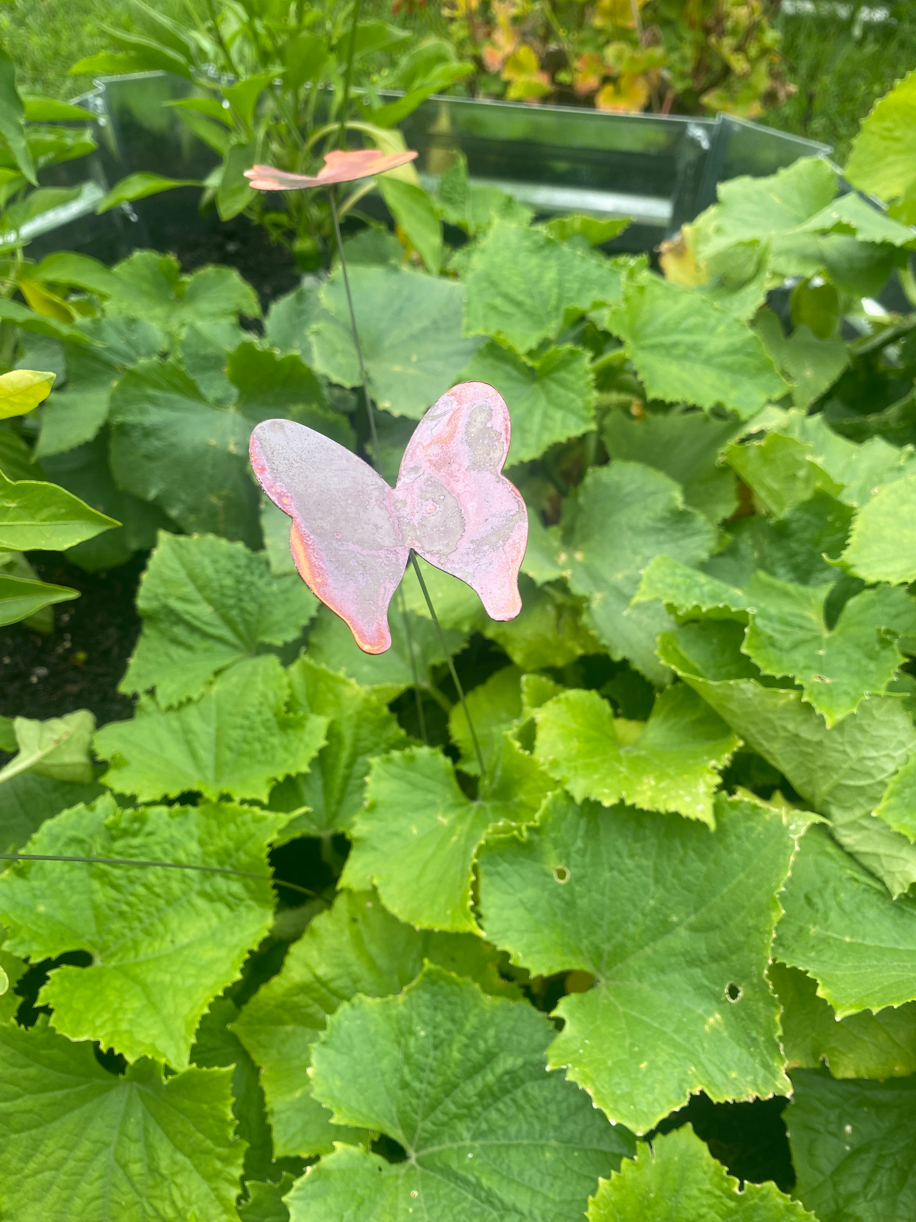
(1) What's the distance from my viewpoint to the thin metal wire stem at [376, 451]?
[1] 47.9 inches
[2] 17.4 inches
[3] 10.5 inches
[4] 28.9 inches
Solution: [2] 17.4 inches
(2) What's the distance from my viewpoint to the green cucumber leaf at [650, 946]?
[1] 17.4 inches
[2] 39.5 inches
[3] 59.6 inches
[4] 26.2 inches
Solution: [1] 17.4 inches
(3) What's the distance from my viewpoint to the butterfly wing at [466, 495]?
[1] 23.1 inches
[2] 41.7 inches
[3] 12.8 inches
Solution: [3] 12.8 inches
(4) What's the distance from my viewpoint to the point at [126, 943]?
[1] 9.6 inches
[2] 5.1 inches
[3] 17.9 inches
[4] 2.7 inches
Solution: [3] 17.9 inches
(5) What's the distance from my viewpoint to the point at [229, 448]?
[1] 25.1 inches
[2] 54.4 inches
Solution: [1] 25.1 inches
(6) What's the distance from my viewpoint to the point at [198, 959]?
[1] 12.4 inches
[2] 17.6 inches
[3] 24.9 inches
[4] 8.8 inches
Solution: [2] 17.6 inches
